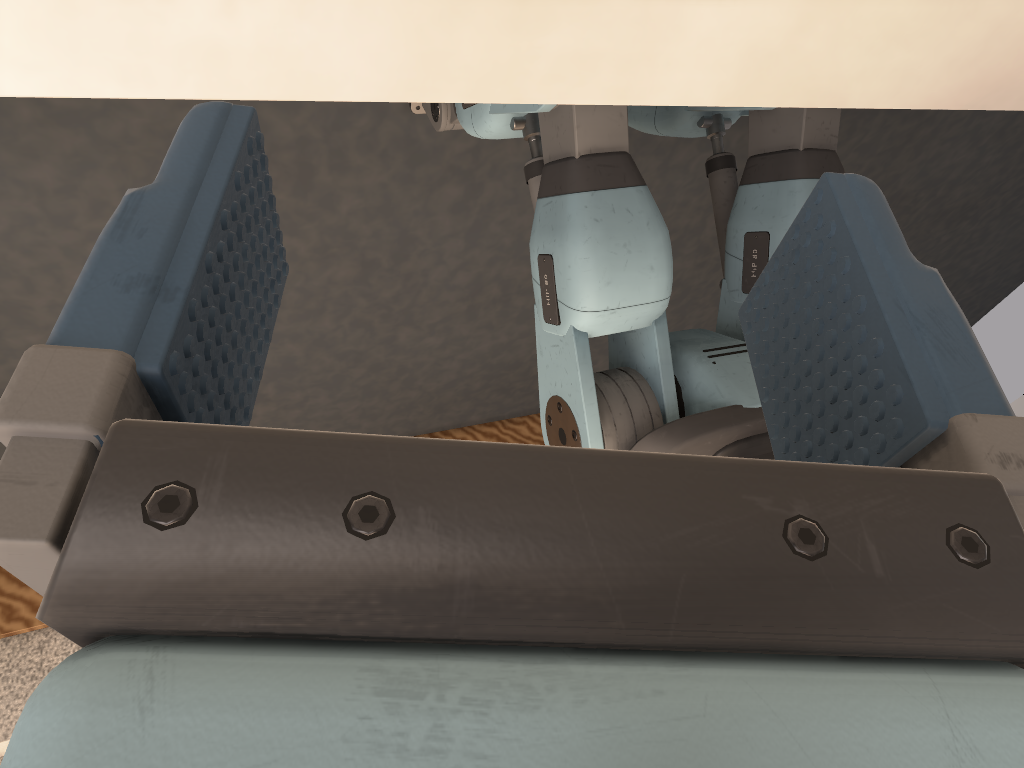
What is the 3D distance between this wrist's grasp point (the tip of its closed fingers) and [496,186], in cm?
145.8

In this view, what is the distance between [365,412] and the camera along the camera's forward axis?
6.852 ft

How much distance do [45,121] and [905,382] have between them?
134.0cm

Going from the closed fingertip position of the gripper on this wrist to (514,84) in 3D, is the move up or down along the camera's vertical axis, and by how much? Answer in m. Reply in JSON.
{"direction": "up", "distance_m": 0.172}

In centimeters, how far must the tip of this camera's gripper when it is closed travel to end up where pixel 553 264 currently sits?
66.4

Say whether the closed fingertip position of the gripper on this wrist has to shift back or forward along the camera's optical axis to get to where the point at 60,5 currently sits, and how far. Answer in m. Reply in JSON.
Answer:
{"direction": "forward", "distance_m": 0.205}

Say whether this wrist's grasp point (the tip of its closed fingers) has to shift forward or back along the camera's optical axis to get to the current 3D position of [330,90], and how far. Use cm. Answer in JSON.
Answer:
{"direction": "forward", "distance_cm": 28.9}

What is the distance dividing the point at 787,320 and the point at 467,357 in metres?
1.92

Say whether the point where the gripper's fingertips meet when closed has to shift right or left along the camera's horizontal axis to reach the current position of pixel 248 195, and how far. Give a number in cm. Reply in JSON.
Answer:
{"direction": "left", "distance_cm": 4.6}

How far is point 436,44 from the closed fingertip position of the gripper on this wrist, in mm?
343

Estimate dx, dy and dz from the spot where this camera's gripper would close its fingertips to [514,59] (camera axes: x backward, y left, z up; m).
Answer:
(-0.315, 0.003, 0.182)

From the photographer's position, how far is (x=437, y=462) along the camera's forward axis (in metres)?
0.07

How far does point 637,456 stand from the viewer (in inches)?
2.80

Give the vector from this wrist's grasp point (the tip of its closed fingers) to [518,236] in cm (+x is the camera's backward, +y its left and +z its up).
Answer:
(-155.6, -1.2, 33.6)

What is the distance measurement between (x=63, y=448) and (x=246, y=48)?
0.38 meters

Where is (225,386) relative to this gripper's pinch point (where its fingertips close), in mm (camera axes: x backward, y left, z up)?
(28, 47, -30)

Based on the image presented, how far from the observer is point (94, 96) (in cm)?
37.2

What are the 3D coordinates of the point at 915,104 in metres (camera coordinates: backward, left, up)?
(-0.622, -0.370, 0.256)

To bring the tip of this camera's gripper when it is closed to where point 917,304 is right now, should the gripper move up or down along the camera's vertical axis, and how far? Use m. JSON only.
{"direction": "down", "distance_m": 0.018}

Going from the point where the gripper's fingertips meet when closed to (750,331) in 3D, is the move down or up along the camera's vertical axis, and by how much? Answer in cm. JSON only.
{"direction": "down", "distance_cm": 1.9}
